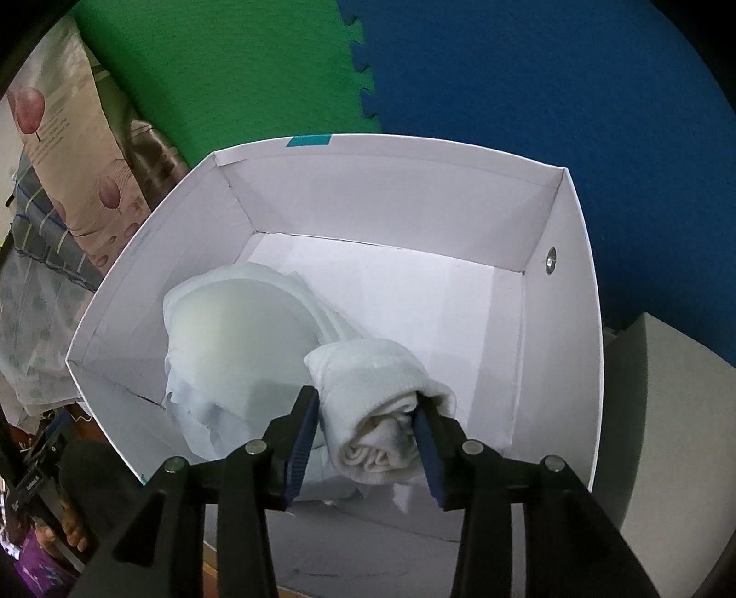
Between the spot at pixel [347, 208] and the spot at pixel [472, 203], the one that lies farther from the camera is the spot at pixel [347, 208].
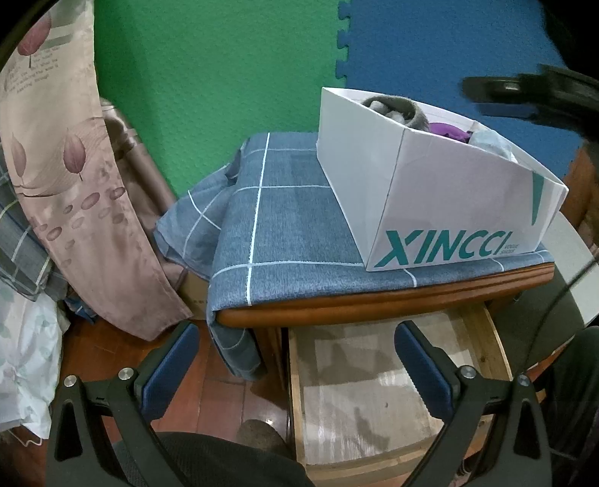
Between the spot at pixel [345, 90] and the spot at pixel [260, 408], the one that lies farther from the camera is the spot at pixel [260, 408].
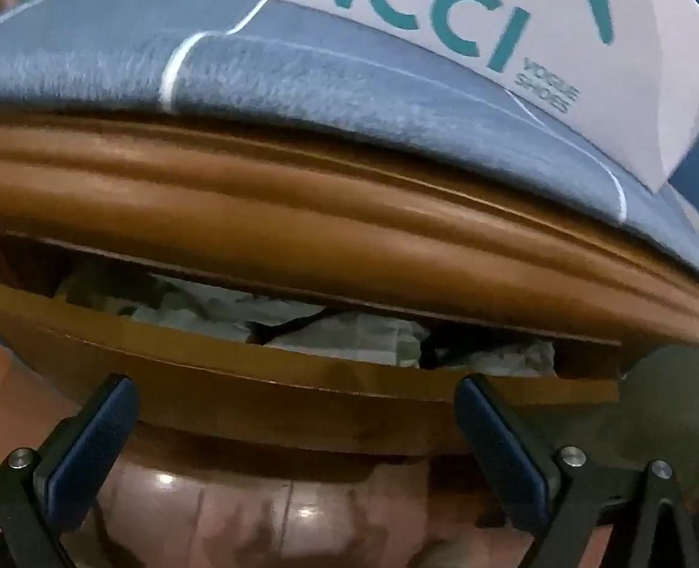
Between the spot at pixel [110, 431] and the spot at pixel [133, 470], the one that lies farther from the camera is the spot at pixel [133, 470].
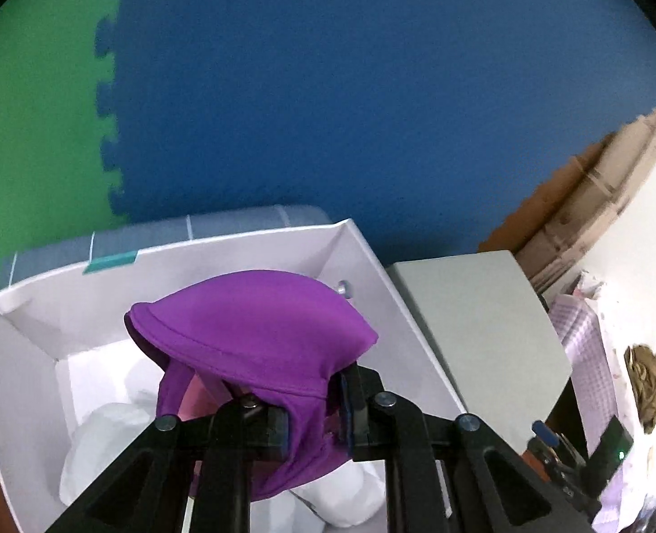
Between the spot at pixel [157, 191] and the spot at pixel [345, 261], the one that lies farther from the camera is the spot at pixel [157, 191].
